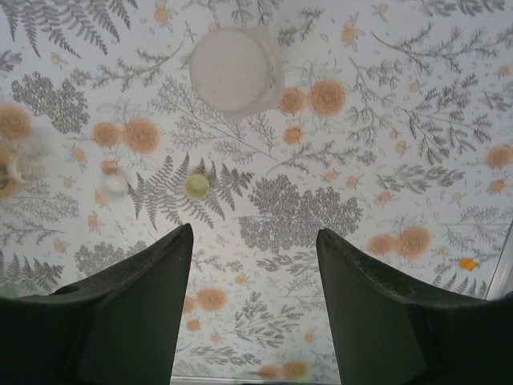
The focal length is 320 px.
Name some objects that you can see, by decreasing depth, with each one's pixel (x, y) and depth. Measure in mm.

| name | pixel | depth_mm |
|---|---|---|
| small orange object | [466, 263] | 424 |
| white bottle cap | [114, 188] | 385 |
| yellow bottle cap | [196, 186] | 384 |
| translucent white plastic container | [22, 169] | 336 |
| clear bottle with orange liquid | [16, 170] | 334 |
| translucent white plastic container | [237, 72] | 150 |

